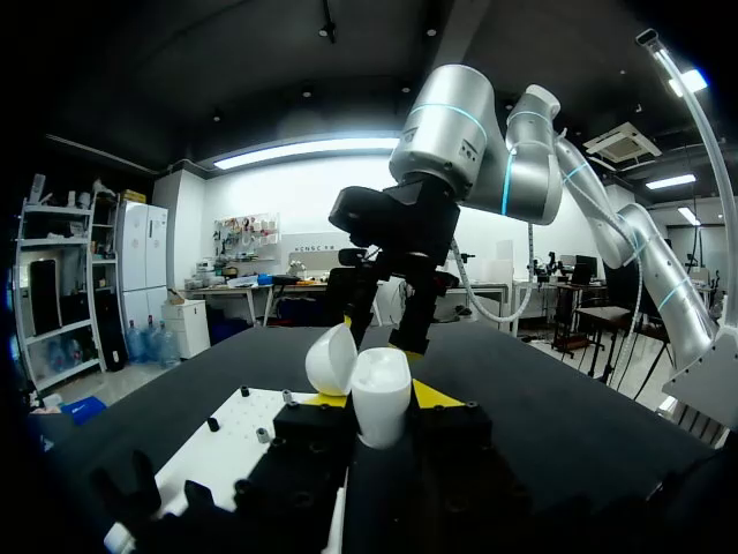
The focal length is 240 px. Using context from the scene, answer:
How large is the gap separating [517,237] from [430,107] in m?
3.41

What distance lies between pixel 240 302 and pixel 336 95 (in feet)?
9.76

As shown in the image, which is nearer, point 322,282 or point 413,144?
point 413,144

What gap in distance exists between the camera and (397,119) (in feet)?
8.85

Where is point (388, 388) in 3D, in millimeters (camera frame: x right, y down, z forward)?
(1, 41, 97)

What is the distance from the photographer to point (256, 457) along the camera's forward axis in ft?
0.49

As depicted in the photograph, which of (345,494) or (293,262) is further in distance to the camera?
(293,262)

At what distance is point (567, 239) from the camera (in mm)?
3074

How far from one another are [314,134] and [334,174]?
64.9cm

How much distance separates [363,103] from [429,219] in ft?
10.76

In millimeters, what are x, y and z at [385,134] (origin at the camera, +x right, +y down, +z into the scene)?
(-4, -1900, 2524)

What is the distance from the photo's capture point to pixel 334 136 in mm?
2486

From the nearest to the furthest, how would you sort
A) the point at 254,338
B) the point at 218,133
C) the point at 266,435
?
the point at 266,435 → the point at 254,338 → the point at 218,133

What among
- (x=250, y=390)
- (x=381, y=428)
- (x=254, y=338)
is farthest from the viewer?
(x=254, y=338)

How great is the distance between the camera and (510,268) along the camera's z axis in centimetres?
257.6

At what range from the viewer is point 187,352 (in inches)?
74.03

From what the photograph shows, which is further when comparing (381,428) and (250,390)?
(250,390)

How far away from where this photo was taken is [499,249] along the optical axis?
278.5 cm

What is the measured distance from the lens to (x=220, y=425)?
0.590ft

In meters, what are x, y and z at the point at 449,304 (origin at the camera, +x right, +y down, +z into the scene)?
(0.814, 0.172, 3.071)

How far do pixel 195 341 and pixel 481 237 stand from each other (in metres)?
3.71

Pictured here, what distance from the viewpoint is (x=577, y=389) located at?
0.24 meters

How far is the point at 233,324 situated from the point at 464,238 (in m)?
3.07
